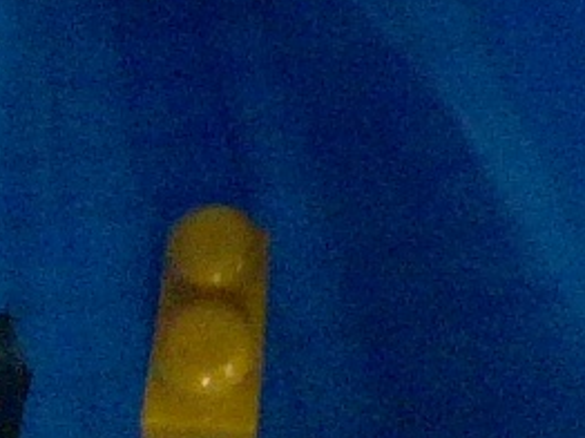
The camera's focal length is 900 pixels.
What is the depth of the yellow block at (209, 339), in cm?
23.6
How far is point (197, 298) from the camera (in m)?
0.249
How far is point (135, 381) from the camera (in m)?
0.286
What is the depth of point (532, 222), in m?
0.335
